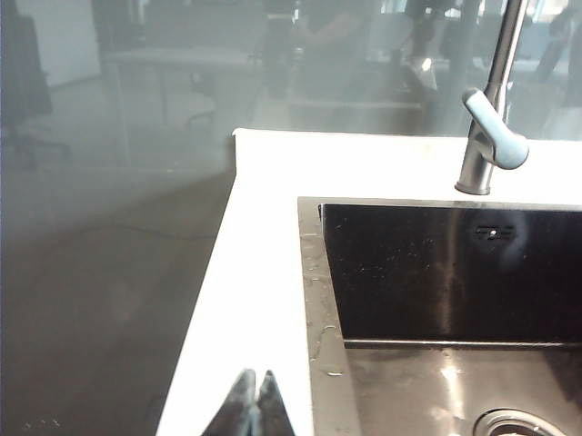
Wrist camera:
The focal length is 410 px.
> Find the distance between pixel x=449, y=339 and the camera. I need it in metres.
Estimated at 0.548 meters.
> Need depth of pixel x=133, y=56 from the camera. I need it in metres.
It's 0.541 meters away.
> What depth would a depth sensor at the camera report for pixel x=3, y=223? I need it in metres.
About 0.625 meters.
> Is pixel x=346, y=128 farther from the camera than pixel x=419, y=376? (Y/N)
Y.
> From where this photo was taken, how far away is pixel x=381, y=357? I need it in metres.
That's 0.517 meters.
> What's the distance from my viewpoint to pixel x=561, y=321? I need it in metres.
Maybe 0.546 meters.
